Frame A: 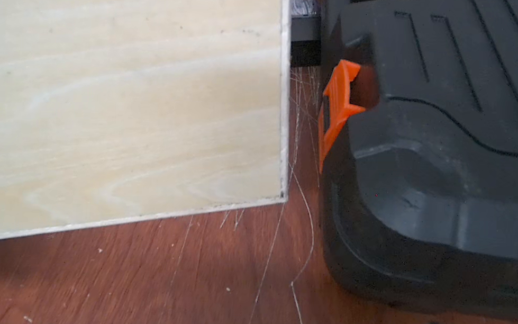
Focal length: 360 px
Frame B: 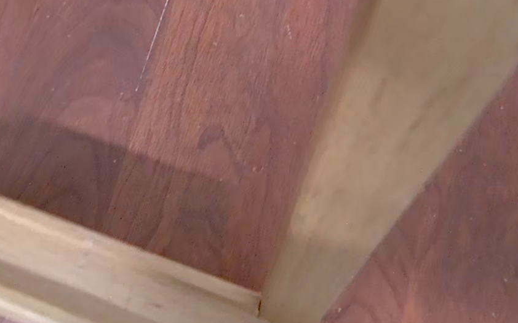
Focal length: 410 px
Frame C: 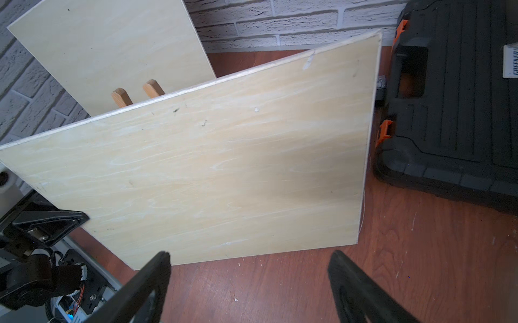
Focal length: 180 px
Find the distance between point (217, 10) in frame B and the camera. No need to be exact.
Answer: Point (217, 10) in frame B sits about 8 in away.
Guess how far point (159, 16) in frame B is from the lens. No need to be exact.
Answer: Maybe 8 in.
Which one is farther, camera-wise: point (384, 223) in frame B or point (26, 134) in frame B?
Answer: That would be point (26, 134) in frame B.
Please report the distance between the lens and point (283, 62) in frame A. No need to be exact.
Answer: It's roughly 4 in from the lens.
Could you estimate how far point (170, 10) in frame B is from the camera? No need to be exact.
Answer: 8 in or so.
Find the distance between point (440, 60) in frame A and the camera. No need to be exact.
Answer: The depth is 6 in.
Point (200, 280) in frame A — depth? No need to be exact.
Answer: 7 in.
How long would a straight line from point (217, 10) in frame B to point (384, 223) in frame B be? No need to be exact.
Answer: I get 6 in.
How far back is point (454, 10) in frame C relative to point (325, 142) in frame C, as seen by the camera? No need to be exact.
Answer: About 5 in.
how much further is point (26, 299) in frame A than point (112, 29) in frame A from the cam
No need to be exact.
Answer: 3 in, approximately.
